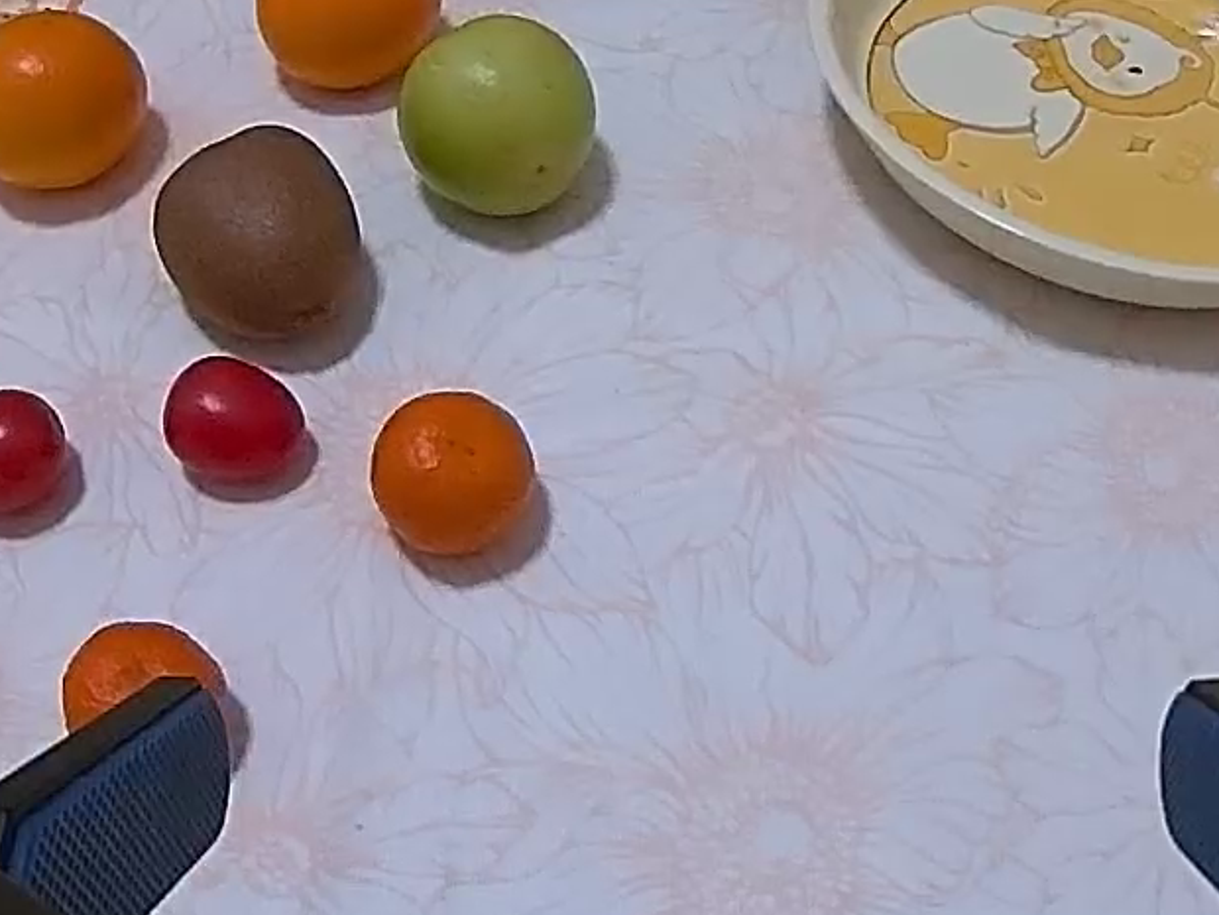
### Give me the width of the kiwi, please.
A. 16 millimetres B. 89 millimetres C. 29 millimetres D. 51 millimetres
D

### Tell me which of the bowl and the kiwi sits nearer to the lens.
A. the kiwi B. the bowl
A

